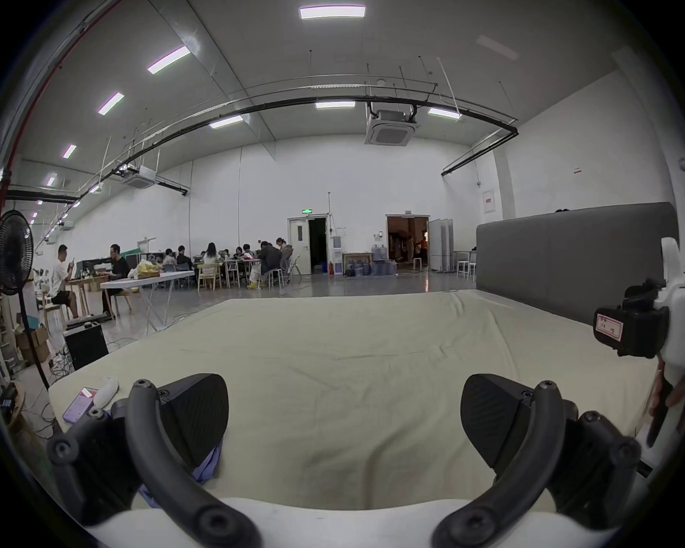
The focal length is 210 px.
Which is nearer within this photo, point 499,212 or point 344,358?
point 344,358

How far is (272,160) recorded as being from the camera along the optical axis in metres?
6.870

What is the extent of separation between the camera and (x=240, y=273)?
219.06 inches

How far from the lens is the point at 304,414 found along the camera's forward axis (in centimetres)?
35.8

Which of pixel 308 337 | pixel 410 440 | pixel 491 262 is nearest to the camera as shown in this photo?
pixel 410 440

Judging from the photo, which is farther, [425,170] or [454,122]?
[425,170]

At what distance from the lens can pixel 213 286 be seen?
4.785m

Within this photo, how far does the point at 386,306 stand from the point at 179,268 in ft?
19.874

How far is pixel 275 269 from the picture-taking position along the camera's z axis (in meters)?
5.017

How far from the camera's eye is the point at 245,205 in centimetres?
702.3

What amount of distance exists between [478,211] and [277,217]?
26.362 ft

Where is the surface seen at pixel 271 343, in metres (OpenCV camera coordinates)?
(-0.264, 0.259, 0.711)

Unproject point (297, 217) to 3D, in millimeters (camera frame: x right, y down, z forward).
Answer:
(-1606, -2039, 7158)

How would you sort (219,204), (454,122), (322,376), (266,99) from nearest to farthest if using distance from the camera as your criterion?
(322,376), (266,99), (454,122), (219,204)

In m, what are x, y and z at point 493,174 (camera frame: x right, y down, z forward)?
(5.755, -3.794, 5.917)

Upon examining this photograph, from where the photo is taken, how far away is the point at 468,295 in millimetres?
1259

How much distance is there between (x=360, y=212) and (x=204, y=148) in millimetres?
6879

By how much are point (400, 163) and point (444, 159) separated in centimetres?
201.6

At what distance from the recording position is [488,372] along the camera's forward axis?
424 mm

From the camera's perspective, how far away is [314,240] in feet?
24.732

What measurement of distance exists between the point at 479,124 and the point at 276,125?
727.6cm

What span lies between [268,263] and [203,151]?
6.334 m
